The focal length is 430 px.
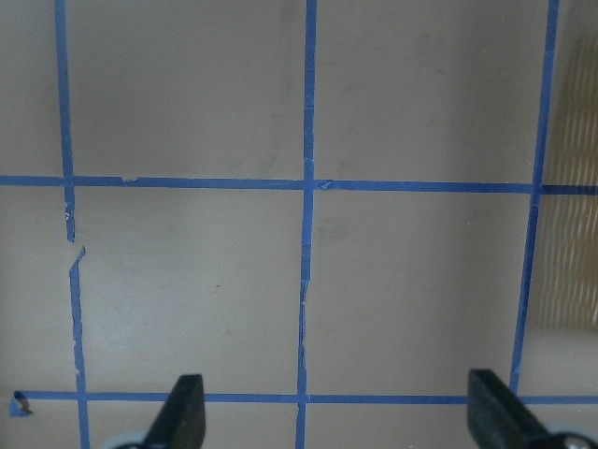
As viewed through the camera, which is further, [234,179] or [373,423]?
[373,423]

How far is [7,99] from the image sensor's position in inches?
16.90

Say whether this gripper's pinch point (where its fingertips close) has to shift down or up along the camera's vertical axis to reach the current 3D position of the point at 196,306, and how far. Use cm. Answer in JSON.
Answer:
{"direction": "down", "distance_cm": 3.0}

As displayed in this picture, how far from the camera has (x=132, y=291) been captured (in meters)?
0.463

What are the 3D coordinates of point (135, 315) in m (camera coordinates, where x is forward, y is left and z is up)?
(0.468, 0.178, -0.098)

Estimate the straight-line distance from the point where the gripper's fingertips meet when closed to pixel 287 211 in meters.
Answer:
0.302

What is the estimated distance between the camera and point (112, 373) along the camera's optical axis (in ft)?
1.570

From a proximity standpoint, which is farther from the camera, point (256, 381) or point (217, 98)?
point (256, 381)

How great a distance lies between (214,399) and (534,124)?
1.475 ft

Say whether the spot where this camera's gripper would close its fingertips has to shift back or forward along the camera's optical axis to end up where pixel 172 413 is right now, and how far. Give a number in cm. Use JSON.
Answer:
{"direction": "back", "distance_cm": 4.2}

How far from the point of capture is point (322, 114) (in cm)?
43.6

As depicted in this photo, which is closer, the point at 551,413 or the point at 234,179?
the point at 234,179

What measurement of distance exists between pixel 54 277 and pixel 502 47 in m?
0.515

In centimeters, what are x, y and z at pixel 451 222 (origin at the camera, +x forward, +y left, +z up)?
(45.6, -15.8, 0.3)

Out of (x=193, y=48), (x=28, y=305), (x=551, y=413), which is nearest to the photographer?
(x=193, y=48)

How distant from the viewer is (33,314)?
46.6 centimetres

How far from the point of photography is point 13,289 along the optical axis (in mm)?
461

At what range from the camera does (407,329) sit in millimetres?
475

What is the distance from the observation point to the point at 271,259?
0.460 m

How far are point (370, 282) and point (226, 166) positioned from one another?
19.4 cm

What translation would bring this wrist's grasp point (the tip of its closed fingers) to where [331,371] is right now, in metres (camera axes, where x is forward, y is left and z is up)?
(0.322, -0.022, -0.106)

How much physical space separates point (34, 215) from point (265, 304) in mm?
257

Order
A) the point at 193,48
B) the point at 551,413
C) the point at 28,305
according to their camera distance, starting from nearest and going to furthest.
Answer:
the point at 193,48 → the point at 28,305 → the point at 551,413

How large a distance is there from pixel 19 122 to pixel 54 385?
0.285 meters

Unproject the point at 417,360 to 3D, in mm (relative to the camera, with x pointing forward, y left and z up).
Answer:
(481, -129, -151)

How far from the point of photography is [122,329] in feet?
1.543

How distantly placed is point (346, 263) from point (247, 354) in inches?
5.82
